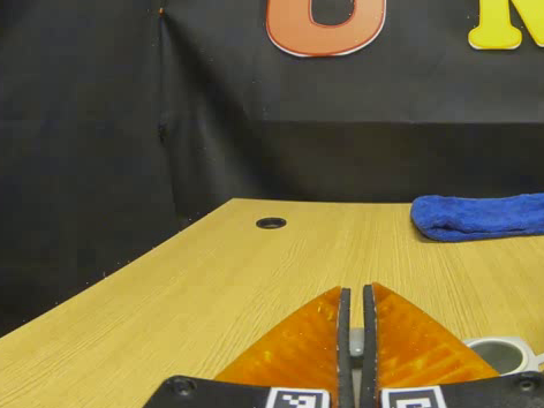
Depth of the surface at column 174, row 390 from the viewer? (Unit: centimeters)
8.2 centimeters

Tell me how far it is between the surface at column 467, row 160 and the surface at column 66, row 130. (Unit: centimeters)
85.3 centimeters

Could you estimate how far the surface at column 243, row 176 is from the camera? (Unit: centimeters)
87.9 centimeters

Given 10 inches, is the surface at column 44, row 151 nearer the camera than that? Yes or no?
no

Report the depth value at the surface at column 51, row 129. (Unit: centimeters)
68.9 centimeters

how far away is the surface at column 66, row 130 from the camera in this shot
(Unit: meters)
0.715 meters

